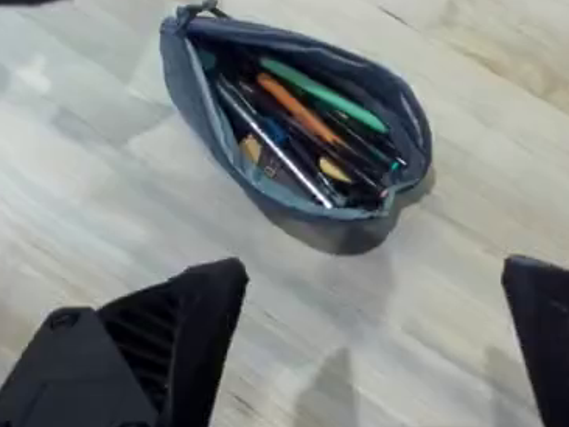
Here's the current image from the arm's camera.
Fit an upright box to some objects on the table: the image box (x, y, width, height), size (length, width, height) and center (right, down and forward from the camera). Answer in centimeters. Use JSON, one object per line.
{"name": "blue pencil case", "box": [160, 2, 272, 220], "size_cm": [20.7, 11.3, 9.6], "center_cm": [0.1, -6.3, 42.9]}

